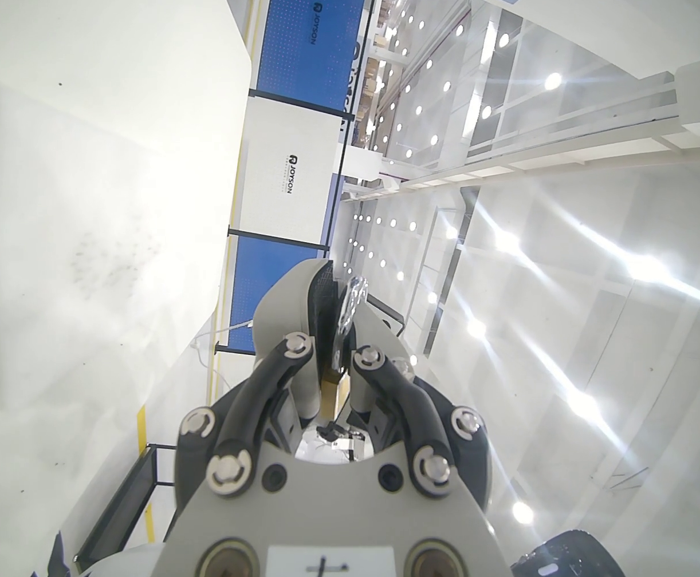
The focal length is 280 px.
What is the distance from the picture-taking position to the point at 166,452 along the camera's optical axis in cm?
216.0

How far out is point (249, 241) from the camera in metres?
3.066

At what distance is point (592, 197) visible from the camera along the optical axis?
5465mm

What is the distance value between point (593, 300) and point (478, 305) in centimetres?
273.3

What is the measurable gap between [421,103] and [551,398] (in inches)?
387.54

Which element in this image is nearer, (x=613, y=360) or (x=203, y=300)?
(x=203, y=300)

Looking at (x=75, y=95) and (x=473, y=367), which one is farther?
(x=473, y=367)

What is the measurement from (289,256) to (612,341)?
629.6 centimetres

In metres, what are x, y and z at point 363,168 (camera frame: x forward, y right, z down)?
(10.415, 0.515, -4.575)

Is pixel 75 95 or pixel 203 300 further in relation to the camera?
pixel 203 300

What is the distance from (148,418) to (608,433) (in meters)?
7.538

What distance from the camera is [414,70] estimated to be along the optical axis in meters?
9.716

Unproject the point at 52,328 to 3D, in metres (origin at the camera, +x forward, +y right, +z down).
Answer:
(0.190, -0.229, 0.031)

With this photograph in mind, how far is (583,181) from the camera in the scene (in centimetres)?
560.4

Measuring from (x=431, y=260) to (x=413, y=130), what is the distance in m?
4.800

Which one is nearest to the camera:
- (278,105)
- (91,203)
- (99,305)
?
(91,203)

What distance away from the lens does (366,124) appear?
11418 millimetres

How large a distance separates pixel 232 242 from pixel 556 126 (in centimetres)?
692.6

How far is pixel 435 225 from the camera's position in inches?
366.74

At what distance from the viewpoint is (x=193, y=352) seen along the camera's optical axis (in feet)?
9.104

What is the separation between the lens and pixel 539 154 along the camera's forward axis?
18.776ft

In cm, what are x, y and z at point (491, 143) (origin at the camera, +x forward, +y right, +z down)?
(724.3, 376.1, -386.4)

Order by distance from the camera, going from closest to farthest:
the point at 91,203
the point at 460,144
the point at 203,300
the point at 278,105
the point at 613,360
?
the point at 91,203 → the point at 203,300 → the point at 278,105 → the point at 613,360 → the point at 460,144
